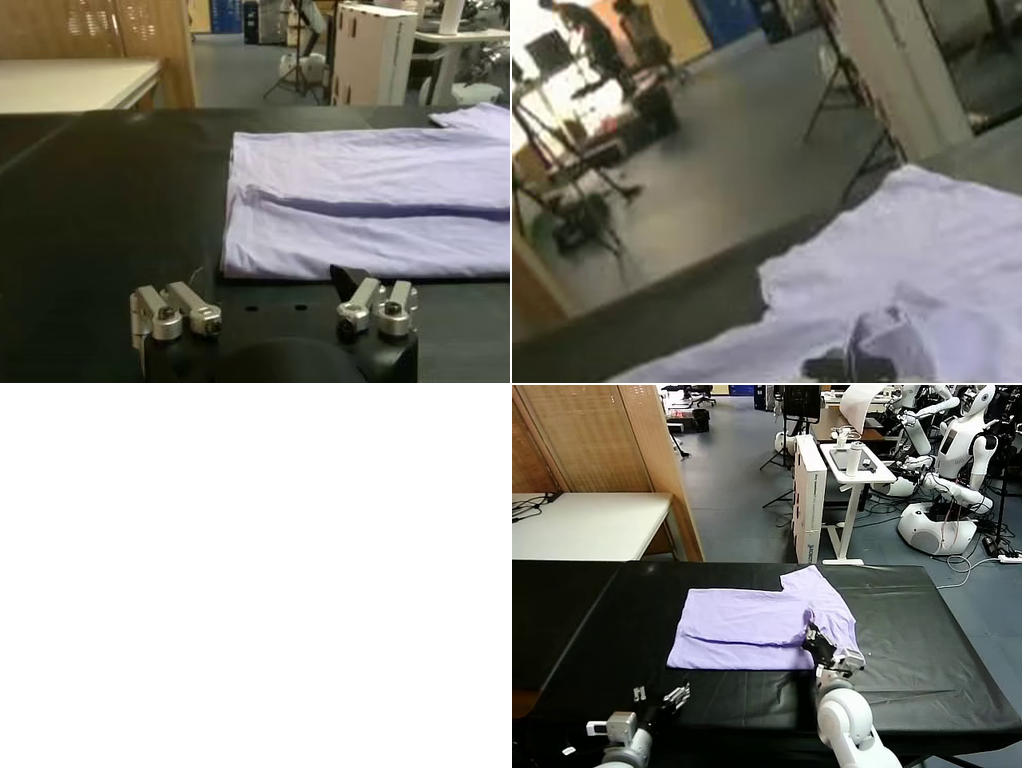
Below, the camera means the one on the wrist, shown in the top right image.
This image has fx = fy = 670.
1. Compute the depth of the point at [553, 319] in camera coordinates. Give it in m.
1.178 metres
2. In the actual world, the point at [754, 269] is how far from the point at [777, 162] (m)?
2.876 metres
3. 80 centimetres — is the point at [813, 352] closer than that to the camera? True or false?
true
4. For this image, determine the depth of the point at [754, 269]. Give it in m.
0.504 metres
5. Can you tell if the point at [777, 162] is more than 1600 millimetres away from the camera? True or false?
true
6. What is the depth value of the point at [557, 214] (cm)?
392.0 centimetres
